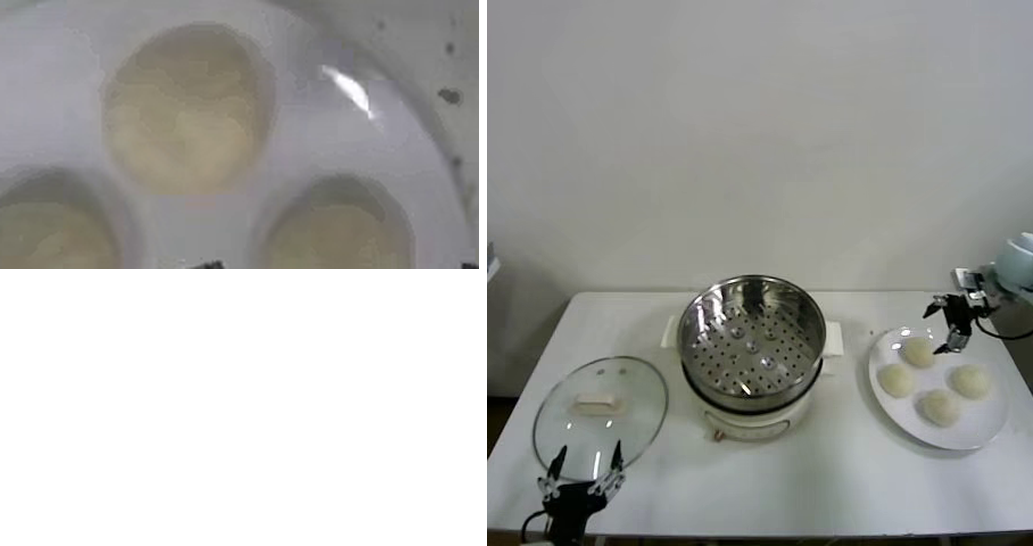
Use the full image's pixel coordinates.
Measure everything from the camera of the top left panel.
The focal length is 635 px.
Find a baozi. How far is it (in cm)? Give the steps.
Position in the image: (190, 111)
Edges: (110, 152), (260, 77)
Size in the image = √((260 - 110)² + (152 - 77)²) = 168 px
True size ≈ 8.5 cm
Distance = focal length · true size / size in the image = 635 · 8.5 / 168 = 32.1 cm
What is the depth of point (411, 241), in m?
0.34
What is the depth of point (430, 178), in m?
0.35
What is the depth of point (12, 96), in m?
0.30
